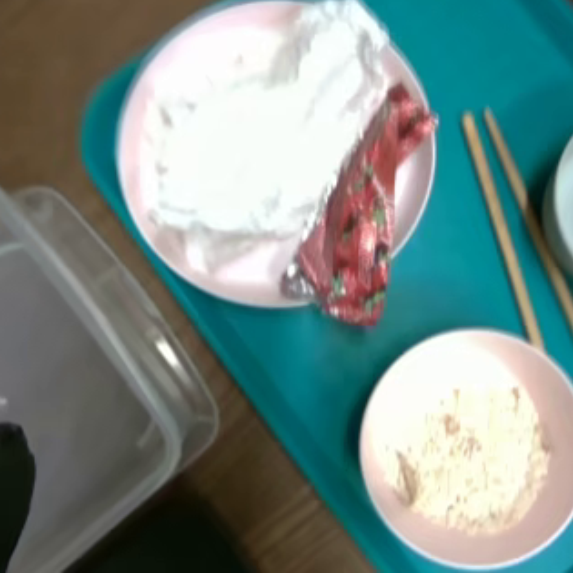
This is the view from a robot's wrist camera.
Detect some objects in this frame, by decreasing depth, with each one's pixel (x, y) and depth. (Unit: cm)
wooden chopstick: [495, 210]; 36.3 cm
red wrapper: [344, 259]; 31.7 cm

